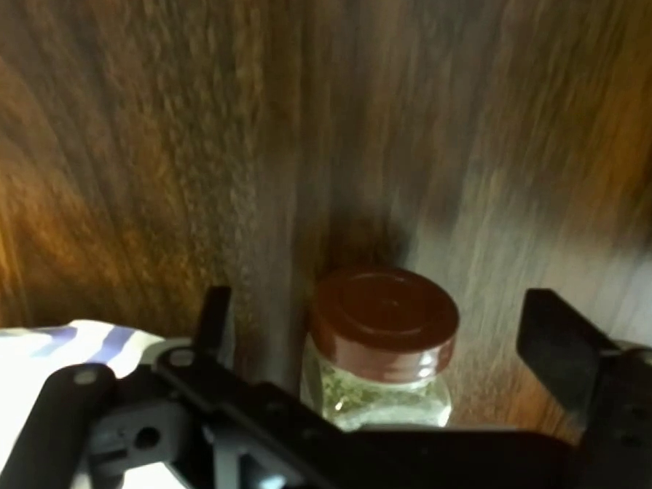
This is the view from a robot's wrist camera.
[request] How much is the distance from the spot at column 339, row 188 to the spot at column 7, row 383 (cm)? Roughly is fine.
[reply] 11 cm
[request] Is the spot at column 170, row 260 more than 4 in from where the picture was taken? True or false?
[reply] True
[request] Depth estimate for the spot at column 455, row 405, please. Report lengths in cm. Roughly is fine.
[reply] 23 cm
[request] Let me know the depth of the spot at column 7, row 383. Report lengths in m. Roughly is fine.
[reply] 0.14 m
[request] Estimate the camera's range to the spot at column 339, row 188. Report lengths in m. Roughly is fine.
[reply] 0.17 m
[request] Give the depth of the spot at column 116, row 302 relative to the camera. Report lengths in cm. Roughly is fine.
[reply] 17 cm
